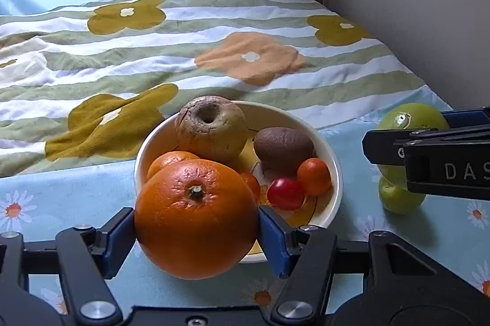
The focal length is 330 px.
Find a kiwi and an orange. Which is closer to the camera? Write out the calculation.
Kiwi: at (280, 148), depth ~ 32.6 cm
Orange: at (195, 212), depth ~ 12.5 cm
Compare the depths: 12.5 < 32.6
Answer: orange
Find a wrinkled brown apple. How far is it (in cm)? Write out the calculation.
Position in the image: (210, 125)
Endpoints: (178, 114), (246, 140)
Span in the image = sqrt((246 - 178)**2 + (140 - 114)**2) = 73 px
True span ~ 7.1 cm
Distance = focal length * true span / span in the image = 330 * 7.1 / 73 = 32.1 cm
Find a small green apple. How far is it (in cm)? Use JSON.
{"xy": [409, 116], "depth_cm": 15.6}
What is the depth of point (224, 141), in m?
0.31
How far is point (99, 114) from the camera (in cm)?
70.5
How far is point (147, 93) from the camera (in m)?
0.74
